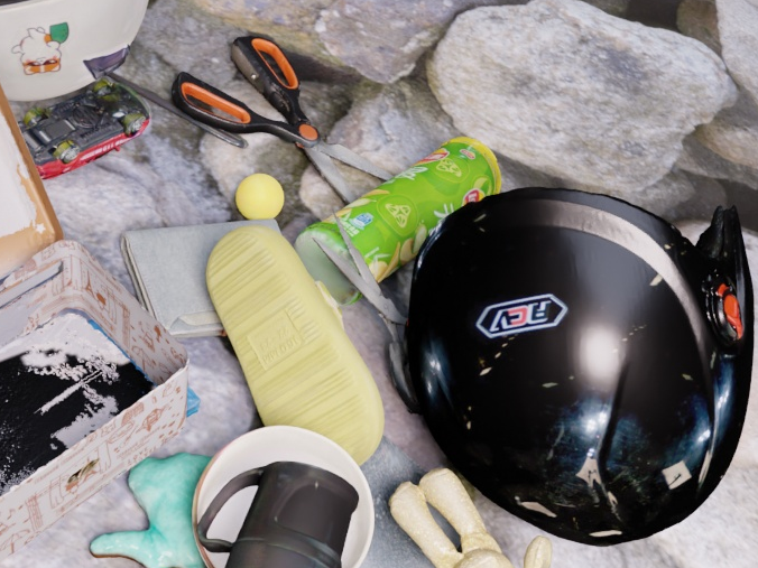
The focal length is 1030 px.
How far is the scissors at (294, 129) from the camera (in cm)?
93.4
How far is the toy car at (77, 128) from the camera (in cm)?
83.1
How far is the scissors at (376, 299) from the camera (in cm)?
79.7
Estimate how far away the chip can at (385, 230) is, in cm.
87.8
